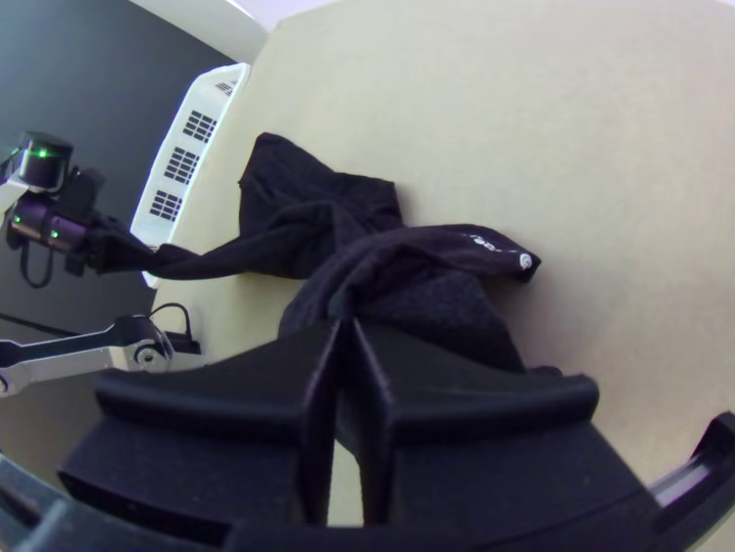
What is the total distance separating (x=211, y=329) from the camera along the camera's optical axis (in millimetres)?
507

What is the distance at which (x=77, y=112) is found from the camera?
0.946 meters

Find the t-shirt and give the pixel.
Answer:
(432, 296)

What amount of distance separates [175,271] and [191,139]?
766mm

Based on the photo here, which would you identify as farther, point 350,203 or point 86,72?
point 86,72

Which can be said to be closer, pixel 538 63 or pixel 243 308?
pixel 538 63

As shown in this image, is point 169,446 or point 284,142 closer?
point 169,446

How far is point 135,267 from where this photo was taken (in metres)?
0.335

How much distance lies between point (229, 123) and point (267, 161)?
25.5cm

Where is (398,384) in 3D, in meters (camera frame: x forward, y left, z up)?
(0.051, -0.005, -0.016)

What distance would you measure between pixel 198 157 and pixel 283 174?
70.4cm

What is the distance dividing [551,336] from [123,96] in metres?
1.632

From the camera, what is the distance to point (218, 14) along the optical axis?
2.993ft

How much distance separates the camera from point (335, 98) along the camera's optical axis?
1.421ft

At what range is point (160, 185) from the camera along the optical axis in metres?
0.925

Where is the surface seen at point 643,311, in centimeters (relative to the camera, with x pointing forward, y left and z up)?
(19.3, -19.7, -3.2)

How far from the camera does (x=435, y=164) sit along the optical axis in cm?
32.2

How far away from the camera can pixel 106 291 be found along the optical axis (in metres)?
1.231
